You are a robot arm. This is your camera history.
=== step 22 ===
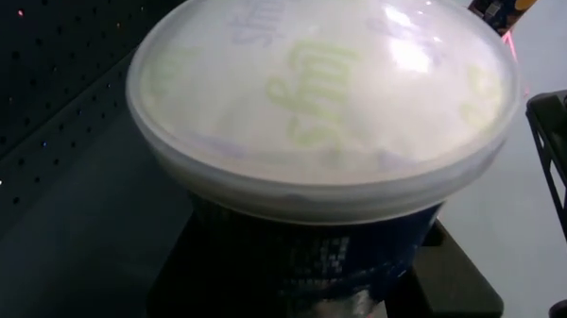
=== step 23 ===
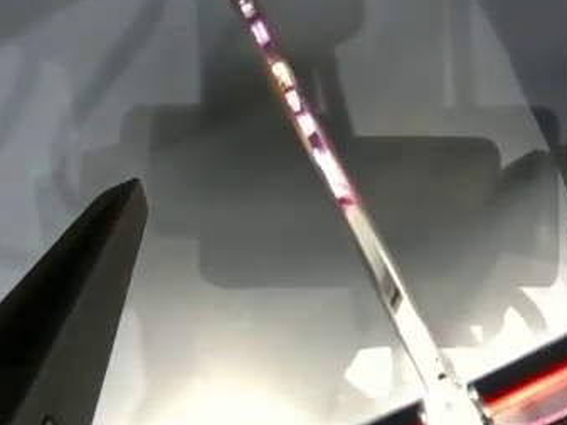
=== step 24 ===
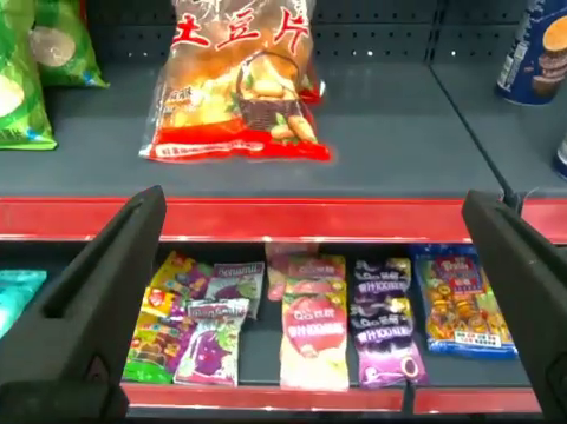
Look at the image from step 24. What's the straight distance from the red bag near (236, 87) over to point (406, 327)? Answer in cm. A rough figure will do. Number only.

51

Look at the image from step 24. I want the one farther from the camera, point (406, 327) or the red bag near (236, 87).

point (406, 327)

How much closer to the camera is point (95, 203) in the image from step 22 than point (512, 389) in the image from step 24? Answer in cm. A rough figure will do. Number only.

33

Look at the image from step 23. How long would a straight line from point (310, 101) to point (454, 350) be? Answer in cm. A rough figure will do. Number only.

8

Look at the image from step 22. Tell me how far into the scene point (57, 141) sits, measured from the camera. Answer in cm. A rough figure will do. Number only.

30

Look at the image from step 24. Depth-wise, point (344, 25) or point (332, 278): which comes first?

point (344, 25)

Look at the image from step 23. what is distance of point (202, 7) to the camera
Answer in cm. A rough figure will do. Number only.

14

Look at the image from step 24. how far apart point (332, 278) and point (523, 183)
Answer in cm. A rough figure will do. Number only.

43

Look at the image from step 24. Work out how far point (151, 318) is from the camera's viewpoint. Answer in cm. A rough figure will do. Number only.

68

